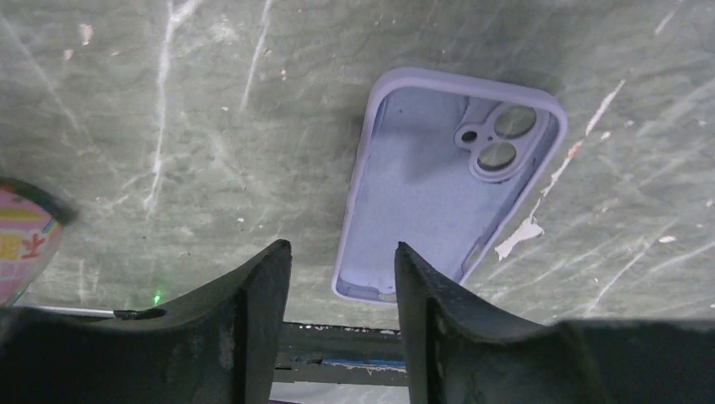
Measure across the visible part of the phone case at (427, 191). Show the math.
True span ≈ 8.2 cm
Edge pixels: (352, 177), (516, 208)
Apparent span = sqrt((516 - 352)^2 + (208 - 177)^2) = 167 px
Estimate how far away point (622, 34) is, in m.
0.122
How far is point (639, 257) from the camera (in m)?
0.212
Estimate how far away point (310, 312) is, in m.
0.268
